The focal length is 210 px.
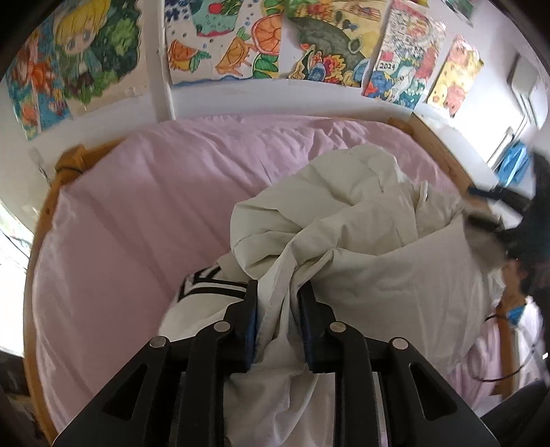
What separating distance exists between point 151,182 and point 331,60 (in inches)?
20.82

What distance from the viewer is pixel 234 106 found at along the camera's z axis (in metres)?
0.48

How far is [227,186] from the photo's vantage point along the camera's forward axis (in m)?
0.34

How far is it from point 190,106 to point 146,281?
1.433ft

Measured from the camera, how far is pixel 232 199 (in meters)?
0.33

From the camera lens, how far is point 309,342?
7.1cm

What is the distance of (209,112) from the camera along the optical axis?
0.47 metres

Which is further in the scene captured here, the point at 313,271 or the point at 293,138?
the point at 293,138

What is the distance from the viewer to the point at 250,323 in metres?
0.08

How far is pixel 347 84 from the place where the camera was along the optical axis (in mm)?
483

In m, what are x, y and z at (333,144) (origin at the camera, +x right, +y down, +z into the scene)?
(0.140, -0.213, 0.466)

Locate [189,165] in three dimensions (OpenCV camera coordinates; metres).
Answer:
(-0.150, -0.117, 0.337)

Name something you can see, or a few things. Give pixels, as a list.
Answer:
- dark-haired person (526,248)
- cream garment (347,241)

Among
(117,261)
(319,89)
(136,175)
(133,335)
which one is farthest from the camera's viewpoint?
(319,89)

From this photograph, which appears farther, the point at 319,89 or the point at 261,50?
the point at 319,89

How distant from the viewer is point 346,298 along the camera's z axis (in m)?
0.12

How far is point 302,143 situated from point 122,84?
1.556 feet

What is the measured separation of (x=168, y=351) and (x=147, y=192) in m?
0.32
